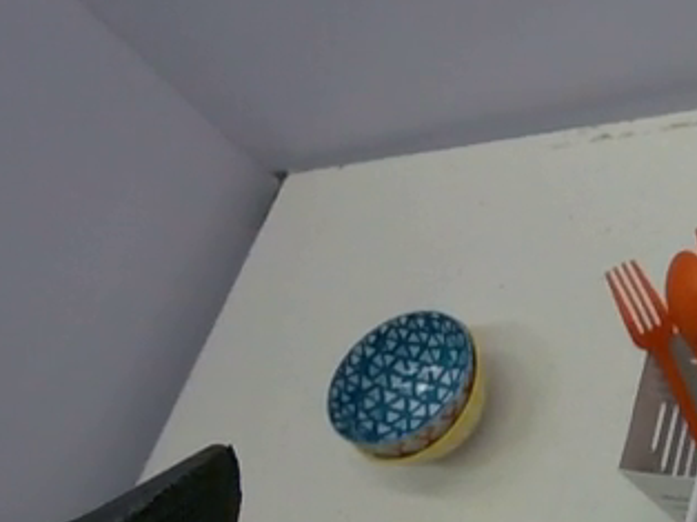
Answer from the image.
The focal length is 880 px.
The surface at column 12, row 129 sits 90 cm from the camera.
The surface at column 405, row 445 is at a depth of 59 cm.
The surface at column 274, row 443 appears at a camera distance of 79 cm.
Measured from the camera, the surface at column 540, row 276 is 69 cm away.
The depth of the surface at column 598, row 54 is 71 cm.
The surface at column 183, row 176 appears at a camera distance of 102 cm.
